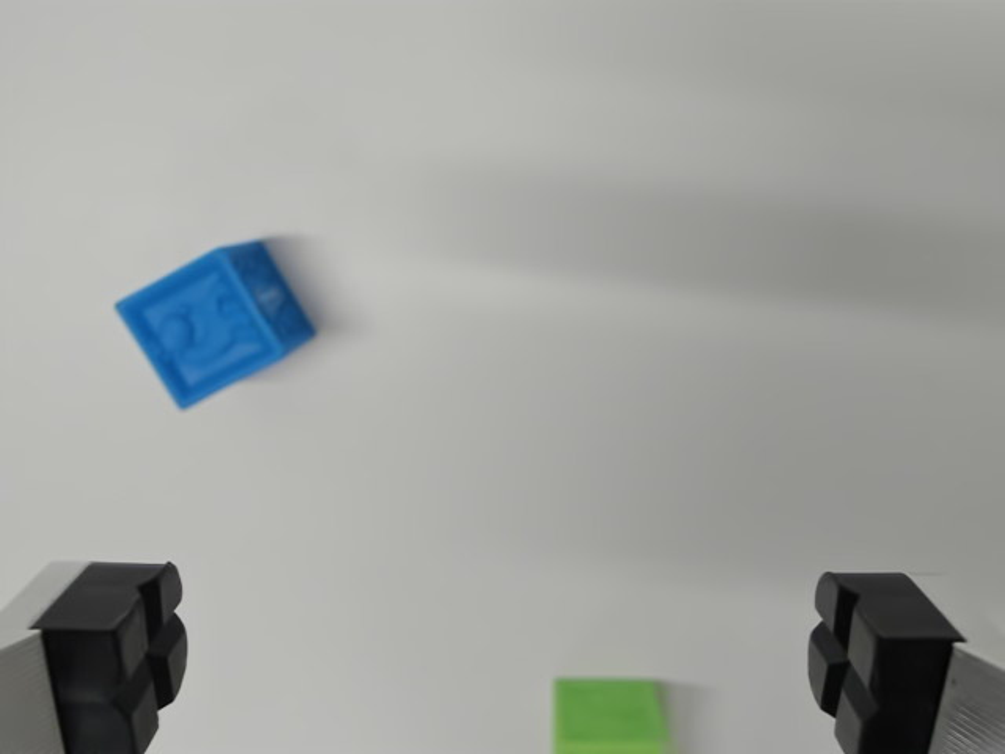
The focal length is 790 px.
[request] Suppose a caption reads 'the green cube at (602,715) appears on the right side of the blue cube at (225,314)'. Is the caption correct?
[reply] yes
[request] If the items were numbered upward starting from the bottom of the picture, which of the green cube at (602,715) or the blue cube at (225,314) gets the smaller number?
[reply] the green cube
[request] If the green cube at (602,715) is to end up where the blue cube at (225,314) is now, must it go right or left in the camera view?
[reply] left
